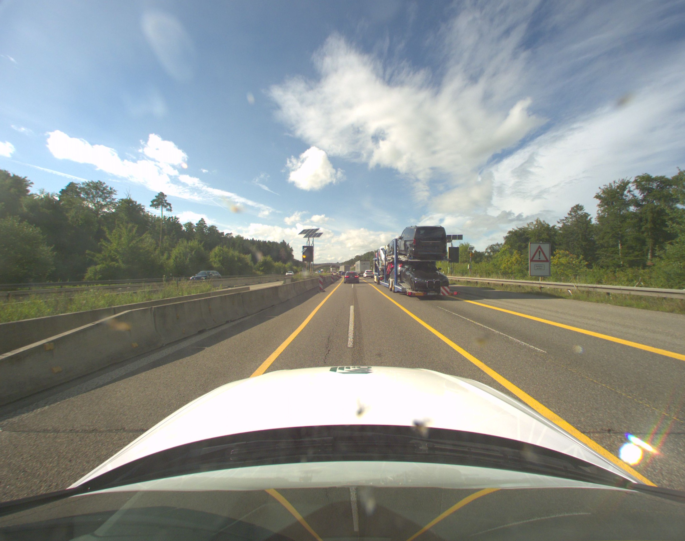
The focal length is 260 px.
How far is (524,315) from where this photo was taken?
8.33 m

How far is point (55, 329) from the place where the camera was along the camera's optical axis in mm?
4312

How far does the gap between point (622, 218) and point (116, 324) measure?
83.4 m

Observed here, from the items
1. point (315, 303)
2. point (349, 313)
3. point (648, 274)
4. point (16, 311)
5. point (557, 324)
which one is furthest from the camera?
point (648, 274)

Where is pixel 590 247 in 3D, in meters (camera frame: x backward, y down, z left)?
(-74.13, -6.17, -70.24)

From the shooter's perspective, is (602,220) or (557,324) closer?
(557,324)

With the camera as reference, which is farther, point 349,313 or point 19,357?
point 349,313

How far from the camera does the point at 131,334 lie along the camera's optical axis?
4.85 metres

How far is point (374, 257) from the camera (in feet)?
98.3

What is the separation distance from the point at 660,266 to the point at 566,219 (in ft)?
262

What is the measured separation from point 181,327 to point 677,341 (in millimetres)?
10576

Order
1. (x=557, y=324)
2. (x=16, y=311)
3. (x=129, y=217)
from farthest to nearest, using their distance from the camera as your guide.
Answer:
(x=129, y=217) → (x=557, y=324) → (x=16, y=311)

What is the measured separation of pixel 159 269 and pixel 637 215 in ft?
296

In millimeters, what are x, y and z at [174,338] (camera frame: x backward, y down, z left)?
(-5687, 1526, 3838)

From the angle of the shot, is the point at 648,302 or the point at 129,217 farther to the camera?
the point at 129,217

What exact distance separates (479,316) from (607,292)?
8179 millimetres

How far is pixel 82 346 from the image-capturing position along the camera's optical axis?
402 cm

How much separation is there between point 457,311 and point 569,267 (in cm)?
2914

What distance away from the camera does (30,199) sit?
4070 centimetres

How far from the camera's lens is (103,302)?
562 centimetres

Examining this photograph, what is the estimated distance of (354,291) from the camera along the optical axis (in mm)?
18702

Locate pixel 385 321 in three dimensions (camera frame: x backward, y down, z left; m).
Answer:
(-7.53, 1.53, -1.14)

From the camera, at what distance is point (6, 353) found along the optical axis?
3.67 meters
